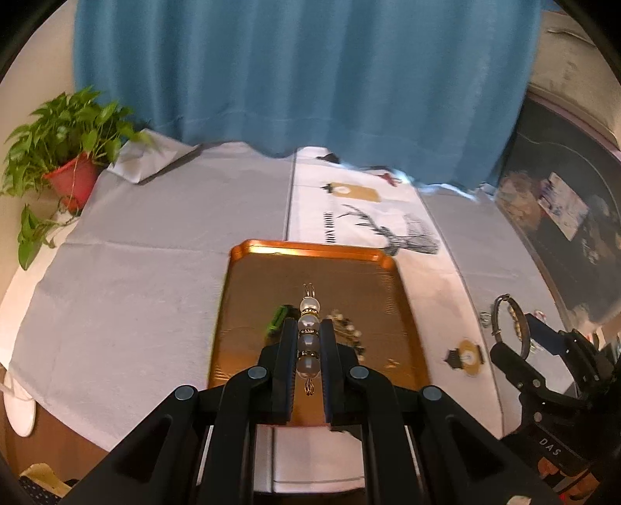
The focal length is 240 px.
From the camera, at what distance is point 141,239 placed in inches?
13.75

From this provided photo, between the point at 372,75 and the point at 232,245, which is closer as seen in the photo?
the point at 232,245

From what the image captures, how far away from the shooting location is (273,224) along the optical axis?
41.4cm

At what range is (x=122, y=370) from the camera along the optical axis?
0.200 metres

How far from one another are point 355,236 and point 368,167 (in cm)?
28.9

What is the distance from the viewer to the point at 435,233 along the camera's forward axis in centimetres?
46.6

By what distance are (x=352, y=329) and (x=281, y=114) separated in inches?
19.14

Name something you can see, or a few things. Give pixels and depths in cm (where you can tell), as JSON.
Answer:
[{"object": "copper tray", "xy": [311, 253], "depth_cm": 37.2}, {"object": "bangle", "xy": [499, 311]}, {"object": "potted plant", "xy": [69, 155]}, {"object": "blue curtain", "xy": [303, 78], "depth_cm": 45.1}, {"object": "pearl bead clip", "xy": [309, 338], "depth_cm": 10.2}]

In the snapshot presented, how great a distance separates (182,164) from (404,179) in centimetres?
60.8

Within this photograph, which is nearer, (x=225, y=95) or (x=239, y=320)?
(x=239, y=320)

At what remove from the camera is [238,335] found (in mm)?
267

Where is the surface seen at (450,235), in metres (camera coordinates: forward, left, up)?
(0.470, -0.312, 0.040)

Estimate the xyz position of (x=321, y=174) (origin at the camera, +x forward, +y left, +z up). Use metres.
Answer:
(0.563, -0.028, 0.191)

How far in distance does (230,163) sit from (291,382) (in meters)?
0.591

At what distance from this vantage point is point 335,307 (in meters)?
0.312

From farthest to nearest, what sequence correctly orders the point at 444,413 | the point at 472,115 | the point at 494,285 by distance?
1. the point at 472,115
2. the point at 494,285
3. the point at 444,413

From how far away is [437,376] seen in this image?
0.826ft

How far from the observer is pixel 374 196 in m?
0.528
